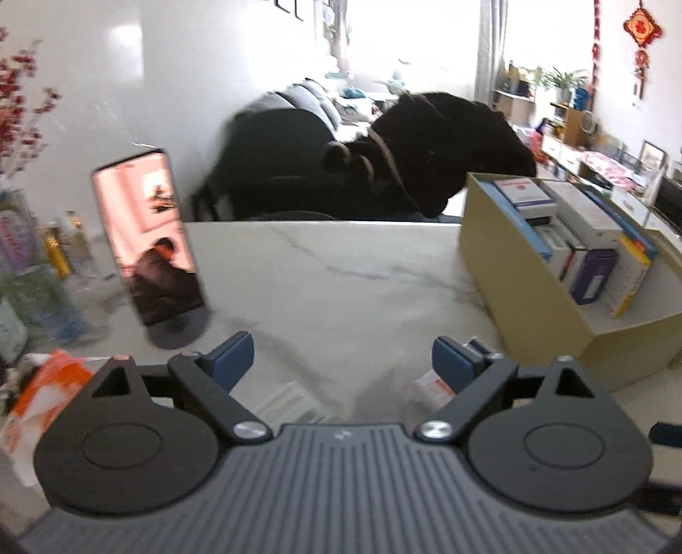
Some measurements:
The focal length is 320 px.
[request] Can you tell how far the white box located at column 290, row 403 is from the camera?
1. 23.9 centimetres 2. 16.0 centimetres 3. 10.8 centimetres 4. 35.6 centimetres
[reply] 1. 23.9 centimetres
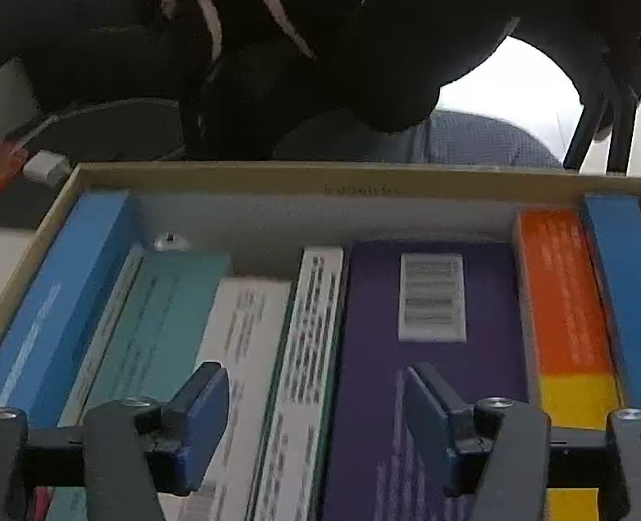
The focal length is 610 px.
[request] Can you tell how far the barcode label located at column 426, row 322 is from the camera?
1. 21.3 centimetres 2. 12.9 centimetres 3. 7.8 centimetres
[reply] 1. 21.3 centimetres
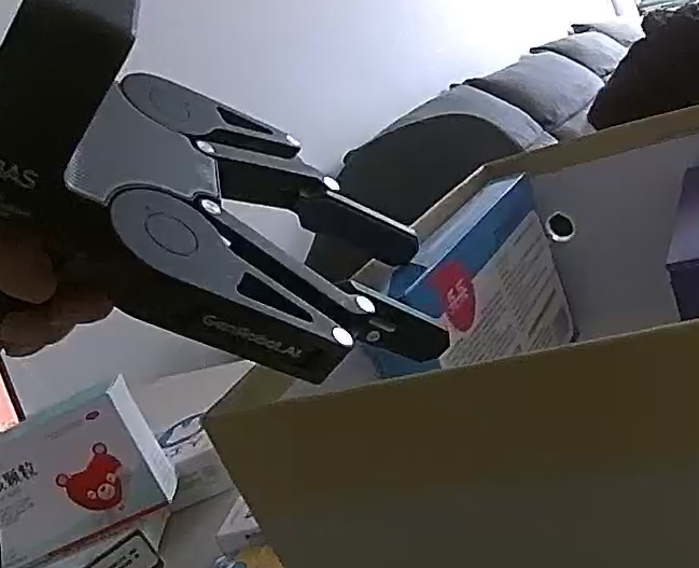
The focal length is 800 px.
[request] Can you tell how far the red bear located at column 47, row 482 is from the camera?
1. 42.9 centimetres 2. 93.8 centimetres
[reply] 1. 42.9 centimetres
